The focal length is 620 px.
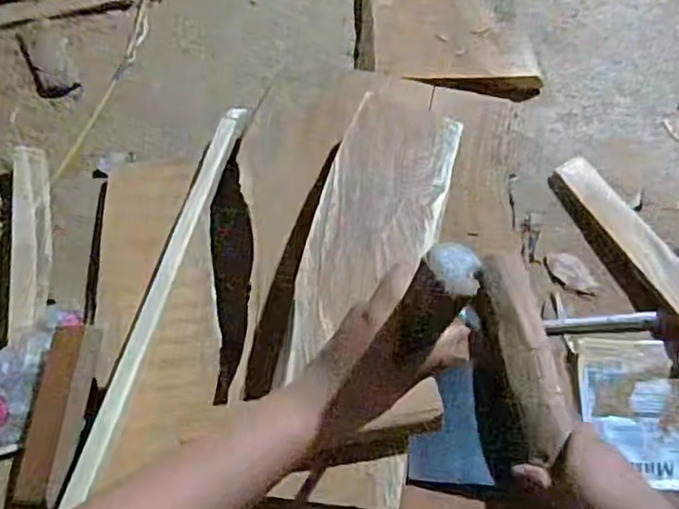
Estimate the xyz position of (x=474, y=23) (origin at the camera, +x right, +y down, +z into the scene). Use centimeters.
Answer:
(20.0, -33.9, 91.9)

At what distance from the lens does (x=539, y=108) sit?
2.870 ft

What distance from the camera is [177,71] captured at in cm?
91.5

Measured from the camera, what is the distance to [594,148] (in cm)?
84.6

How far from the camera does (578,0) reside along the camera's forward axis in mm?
987

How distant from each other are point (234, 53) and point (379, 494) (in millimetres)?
675

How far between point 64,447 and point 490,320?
45.7 cm

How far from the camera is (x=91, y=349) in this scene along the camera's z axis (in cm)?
67.3

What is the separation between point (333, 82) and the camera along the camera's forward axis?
822mm

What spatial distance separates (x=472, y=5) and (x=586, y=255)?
42.7cm

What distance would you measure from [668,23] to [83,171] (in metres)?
0.885

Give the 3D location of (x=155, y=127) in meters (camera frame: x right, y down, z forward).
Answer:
(-0.253, -0.174, 0.866)

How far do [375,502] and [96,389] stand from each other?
0.331 metres

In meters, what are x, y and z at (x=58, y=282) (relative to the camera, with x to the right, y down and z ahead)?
(-0.338, 0.034, 0.752)

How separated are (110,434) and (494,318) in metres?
0.402

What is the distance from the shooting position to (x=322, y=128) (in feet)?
2.514

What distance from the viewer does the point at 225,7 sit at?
961 millimetres

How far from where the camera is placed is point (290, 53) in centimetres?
92.8
